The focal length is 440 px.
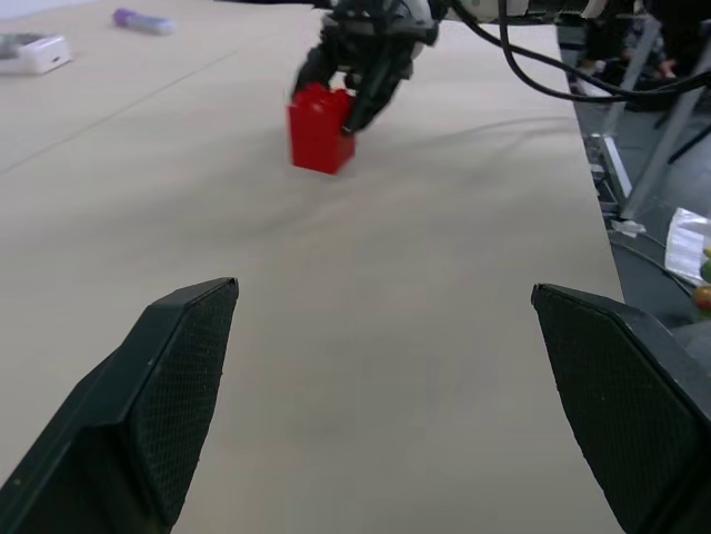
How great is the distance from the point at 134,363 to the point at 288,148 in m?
0.296

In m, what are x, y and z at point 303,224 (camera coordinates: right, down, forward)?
(-0.030, -0.026, 0.259)

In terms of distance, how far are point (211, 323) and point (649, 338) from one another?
0.076m

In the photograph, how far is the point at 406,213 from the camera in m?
0.268

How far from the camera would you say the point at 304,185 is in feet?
0.965

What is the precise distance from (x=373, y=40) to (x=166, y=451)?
28.9 cm

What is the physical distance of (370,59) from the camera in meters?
0.295

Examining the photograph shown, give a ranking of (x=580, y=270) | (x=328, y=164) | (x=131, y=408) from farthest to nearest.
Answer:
(x=328, y=164) → (x=580, y=270) → (x=131, y=408)

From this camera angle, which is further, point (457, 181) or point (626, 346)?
point (457, 181)

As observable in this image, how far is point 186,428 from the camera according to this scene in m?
0.071

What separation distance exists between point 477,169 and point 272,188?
14.5 centimetres

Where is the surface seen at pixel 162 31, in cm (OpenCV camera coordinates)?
(-28.1, -34.6, 63.2)

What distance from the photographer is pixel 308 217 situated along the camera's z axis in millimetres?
264

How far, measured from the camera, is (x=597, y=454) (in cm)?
7.4

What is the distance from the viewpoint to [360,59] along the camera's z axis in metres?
0.302

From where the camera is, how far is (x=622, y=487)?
0.068 metres

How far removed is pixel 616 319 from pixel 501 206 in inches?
8.41

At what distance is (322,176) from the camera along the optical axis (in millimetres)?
303

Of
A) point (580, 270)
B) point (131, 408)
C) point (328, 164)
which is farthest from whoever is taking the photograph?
point (328, 164)

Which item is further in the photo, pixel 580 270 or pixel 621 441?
pixel 580 270

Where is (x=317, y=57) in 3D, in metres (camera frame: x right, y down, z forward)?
(-0.027, -0.151, 0.312)

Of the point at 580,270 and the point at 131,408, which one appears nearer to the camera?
the point at 131,408
